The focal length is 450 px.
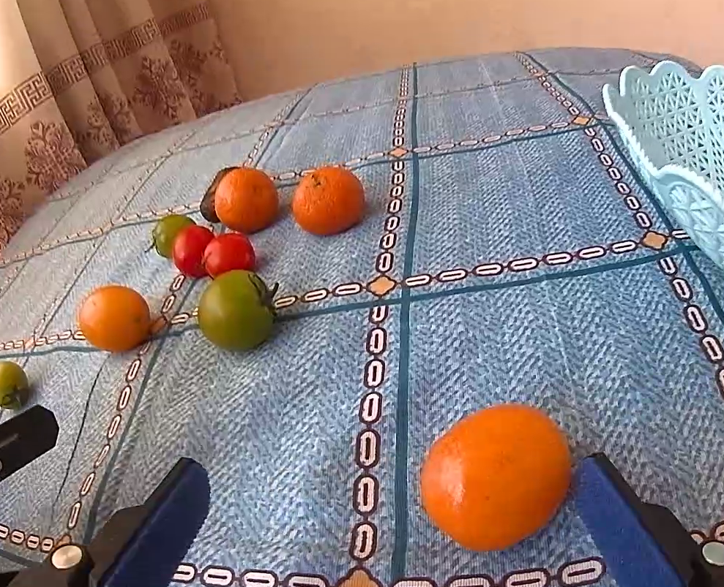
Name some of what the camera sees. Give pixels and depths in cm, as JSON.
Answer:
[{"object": "orange", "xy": [493, 476], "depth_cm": 10.1}]

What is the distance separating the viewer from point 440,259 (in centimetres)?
20.6

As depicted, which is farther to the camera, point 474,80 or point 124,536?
point 474,80

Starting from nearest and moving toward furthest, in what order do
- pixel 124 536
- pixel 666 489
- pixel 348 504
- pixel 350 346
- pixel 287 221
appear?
pixel 124 536, pixel 666 489, pixel 348 504, pixel 350 346, pixel 287 221

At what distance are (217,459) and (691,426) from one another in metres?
0.168

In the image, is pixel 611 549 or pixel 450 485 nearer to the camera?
pixel 611 549

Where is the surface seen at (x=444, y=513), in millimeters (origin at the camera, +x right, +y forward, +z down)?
(21, 105, 57)

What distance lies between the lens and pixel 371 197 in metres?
0.264

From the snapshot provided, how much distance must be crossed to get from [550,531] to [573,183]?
18.5 centimetres

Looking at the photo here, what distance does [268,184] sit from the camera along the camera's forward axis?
0.866 feet

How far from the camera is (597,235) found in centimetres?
18.7

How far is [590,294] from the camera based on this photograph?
16.4 centimetres

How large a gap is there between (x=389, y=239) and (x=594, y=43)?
3.587 feet

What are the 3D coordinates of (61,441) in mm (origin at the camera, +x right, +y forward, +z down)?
(-156, 185, 71)

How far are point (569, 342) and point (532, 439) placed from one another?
0.189ft

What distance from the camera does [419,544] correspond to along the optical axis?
0.116 meters

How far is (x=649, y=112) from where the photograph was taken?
18.2 centimetres

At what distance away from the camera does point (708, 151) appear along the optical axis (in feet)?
0.611
